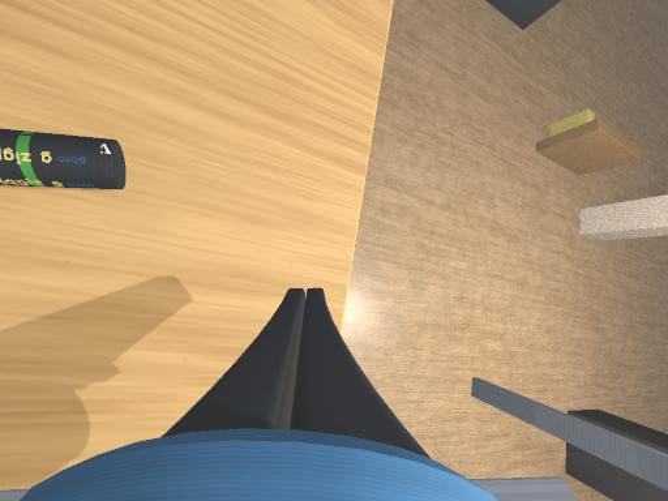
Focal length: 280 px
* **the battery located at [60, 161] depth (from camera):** 0.10 m
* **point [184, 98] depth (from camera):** 0.14 m
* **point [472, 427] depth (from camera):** 1.32 m
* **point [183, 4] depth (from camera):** 0.15 m
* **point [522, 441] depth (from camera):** 1.46 m
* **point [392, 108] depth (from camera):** 1.25 m
